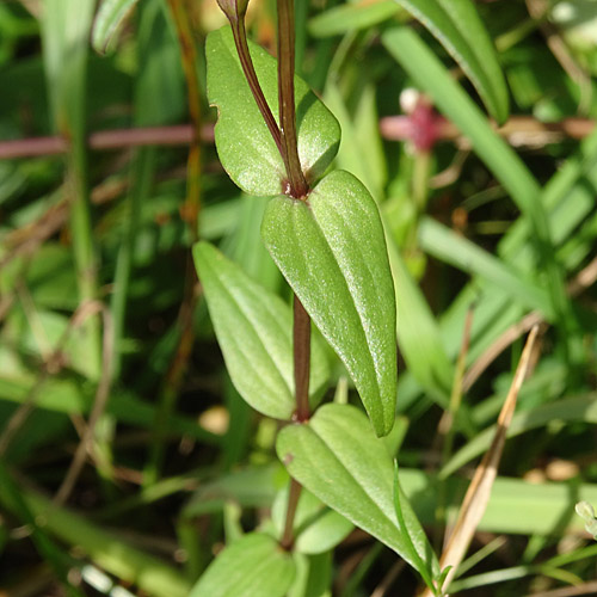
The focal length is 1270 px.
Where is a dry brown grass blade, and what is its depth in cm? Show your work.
Pixel: (96, 408)
Edges: (65, 502), (108, 311)
Size in the image = √((108 − 65)² + (502 − 311)²) = 196 px
Real size ≈ 3.0 cm
Distance from the camera = focal length × real size / size in the image = 1270 × 3.0 / 196 = 19.4 cm
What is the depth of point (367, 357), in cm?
12.8
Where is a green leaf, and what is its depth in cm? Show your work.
Pixel: (485, 149)
Edges: (401, 28), (568, 317)
Size in the image = √((568 − 401)² + (317 − 28)²) = 334 px
Real size ≈ 5.0 cm
Distance from the camera = focal length × real size / size in the image = 1270 × 5.0 / 334 = 19.0 cm
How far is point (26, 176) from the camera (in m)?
0.225
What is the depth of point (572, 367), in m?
0.190
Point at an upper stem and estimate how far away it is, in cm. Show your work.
Pixel: (254, 80)
Edges: (231, 19), (282, 157)
Size in the image = √((282 − 231)² + (157 − 19)²) = 147 px
Real size ≈ 1.4 cm
Distance from the camera = focal length × real size / size in the image = 1270 × 1.4 / 147 = 12.1 cm
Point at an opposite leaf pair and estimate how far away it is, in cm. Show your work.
Pixel: (312, 225)
Edges: (222, 31), (391, 425)
Size in the image = √((391 − 222)² + (425 − 31)²) = 429 px
Real size ≈ 4.5 cm
Distance from the camera = focal length × real size / size in the image = 1270 × 4.5 / 429 = 13.3 cm
